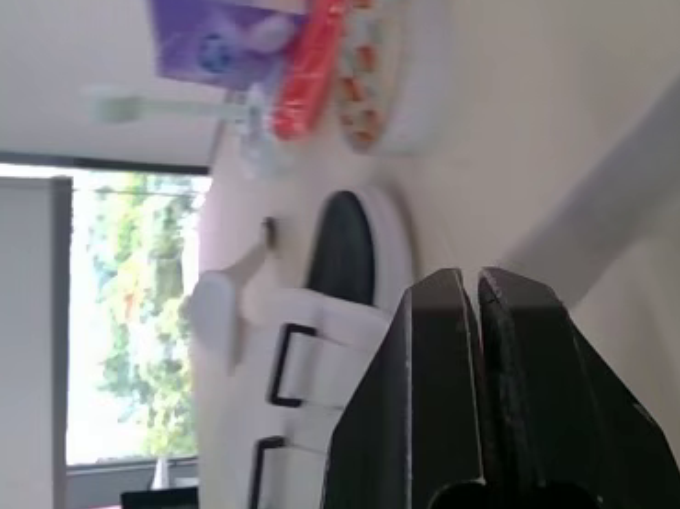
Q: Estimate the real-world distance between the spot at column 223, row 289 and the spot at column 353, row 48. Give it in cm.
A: About 14.8 centimetres apart.
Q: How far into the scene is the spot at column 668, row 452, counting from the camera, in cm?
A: Its depth is about 6.2 centimetres.
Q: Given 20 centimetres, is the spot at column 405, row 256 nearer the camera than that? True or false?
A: false
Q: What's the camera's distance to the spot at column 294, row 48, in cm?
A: The depth is 38.9 centimetres.
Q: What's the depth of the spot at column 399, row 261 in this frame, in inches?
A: It's roughly 11.5 inches from the lens.
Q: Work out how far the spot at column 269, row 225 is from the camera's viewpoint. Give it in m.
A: Close to 0.504 metres.
